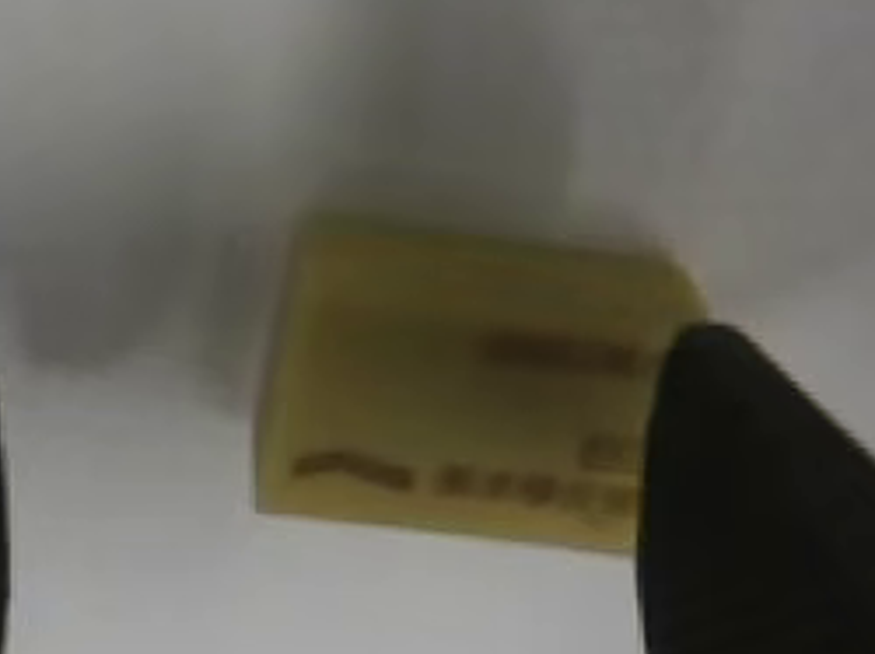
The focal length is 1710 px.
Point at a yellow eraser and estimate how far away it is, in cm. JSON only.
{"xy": [463, 379], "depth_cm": 12.5}
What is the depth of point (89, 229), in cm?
12.5
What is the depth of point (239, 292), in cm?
12.9
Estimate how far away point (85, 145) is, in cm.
12.2
